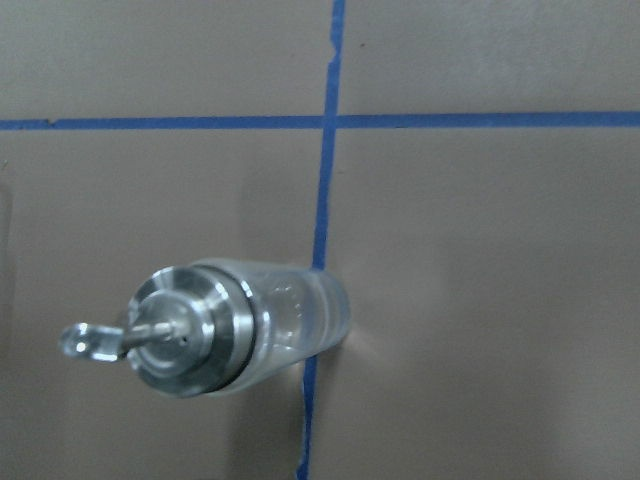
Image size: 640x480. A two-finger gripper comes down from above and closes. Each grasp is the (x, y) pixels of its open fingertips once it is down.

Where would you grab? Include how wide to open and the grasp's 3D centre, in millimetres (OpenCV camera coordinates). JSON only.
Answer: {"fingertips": [[132, 265], [203, 398]], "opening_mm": 61, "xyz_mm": [-62, 36, 185]}

